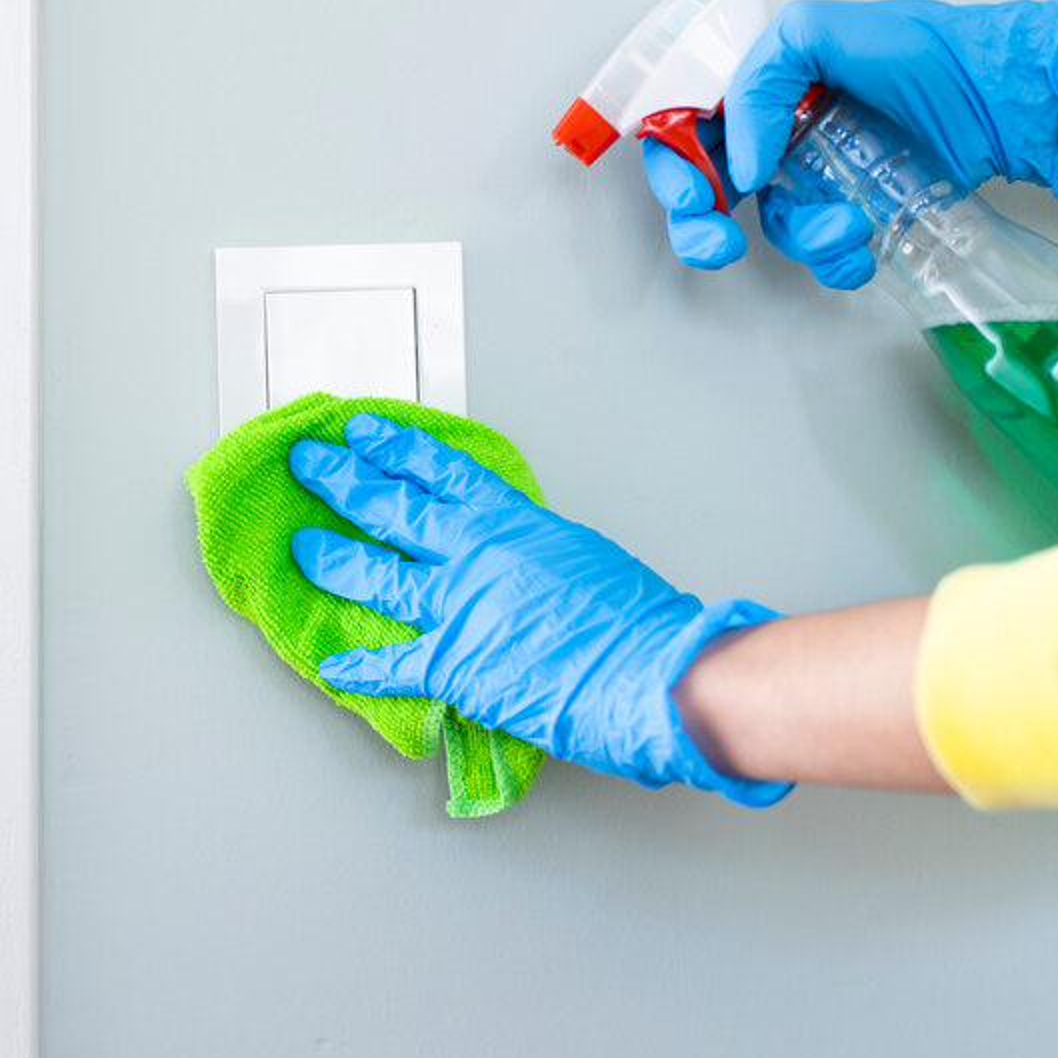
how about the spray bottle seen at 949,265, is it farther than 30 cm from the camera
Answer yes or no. yes
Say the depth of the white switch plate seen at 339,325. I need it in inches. ~18.8 in
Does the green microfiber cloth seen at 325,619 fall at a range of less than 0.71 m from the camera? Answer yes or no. yes
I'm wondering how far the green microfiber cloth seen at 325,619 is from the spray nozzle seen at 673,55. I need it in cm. ~21.5 cm
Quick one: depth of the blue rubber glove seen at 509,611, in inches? ~16.7 in
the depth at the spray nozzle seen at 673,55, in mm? ~444 mm
